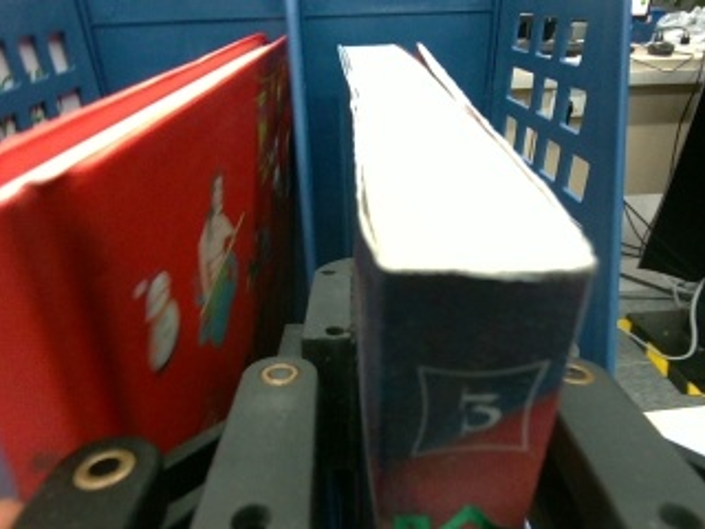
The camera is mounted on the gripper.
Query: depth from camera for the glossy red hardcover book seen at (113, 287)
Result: 0.052 m.
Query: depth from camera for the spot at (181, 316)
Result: 0.075 m.
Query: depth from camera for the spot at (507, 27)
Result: 0.184 m.
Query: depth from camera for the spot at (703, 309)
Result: 1.291 m.
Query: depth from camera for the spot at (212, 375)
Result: 0.084 m.
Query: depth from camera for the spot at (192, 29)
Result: 0.188 m.
